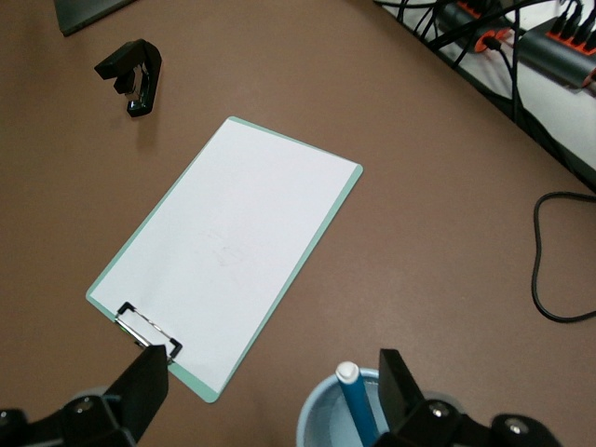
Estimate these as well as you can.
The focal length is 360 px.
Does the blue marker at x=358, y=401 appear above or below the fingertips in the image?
below
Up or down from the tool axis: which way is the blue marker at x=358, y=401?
down
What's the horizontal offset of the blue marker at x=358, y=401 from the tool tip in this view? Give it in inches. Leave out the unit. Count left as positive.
-2.0
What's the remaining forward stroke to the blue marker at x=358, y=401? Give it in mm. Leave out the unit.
65
